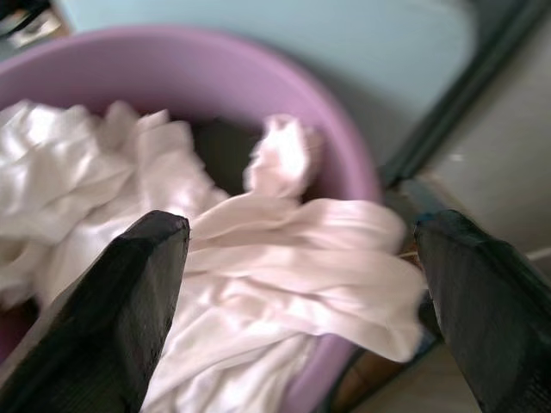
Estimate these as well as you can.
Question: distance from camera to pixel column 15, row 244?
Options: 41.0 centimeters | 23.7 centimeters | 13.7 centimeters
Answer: 23.7 centimeters

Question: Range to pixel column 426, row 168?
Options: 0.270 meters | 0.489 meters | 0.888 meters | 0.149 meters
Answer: 0.888 meters

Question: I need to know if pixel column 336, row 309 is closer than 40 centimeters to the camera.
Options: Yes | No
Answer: Yes

